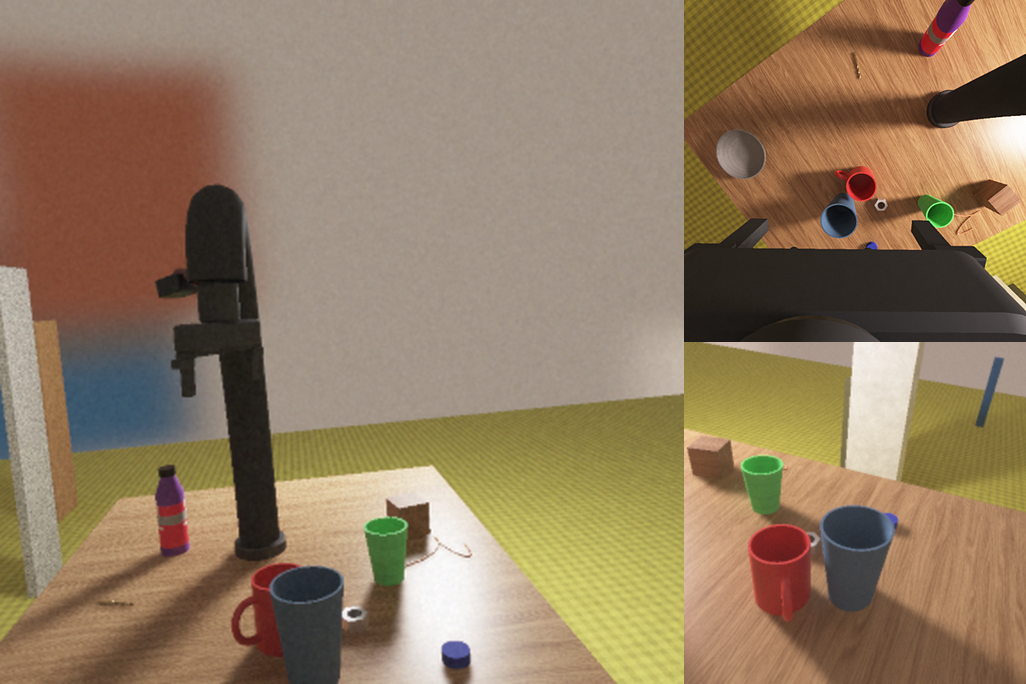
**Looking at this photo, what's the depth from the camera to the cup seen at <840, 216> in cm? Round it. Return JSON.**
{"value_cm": 44}

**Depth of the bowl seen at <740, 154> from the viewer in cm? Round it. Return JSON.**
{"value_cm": 45}

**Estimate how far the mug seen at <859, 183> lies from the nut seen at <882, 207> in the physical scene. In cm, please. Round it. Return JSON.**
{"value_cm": 10}

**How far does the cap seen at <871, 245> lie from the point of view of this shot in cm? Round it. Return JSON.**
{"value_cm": 48}

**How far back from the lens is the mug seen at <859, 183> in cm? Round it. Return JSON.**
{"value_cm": 45}

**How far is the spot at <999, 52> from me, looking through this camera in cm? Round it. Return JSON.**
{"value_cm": 39}

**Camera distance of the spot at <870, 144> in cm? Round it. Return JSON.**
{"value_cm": 44}

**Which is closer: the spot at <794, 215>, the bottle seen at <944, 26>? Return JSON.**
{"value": "bottle seen at <944, 26>"}

